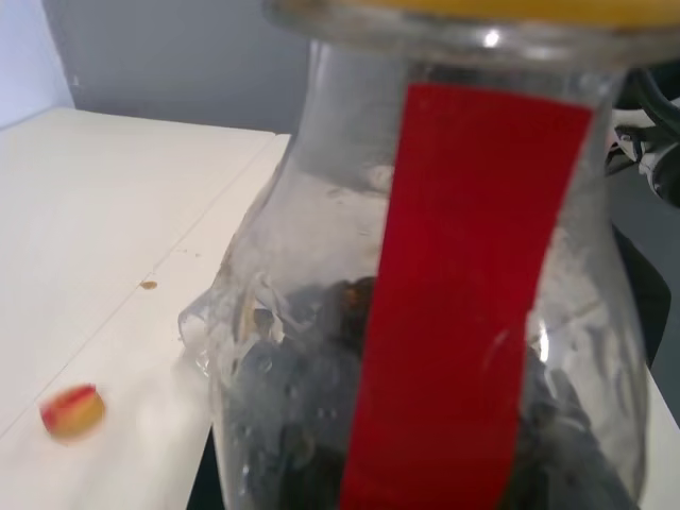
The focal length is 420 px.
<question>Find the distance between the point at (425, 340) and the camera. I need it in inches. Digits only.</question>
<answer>2.2</answer>
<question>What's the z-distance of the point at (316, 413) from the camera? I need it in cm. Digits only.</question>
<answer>6.1</answer>
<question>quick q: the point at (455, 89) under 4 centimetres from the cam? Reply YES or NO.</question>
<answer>NO</answer>
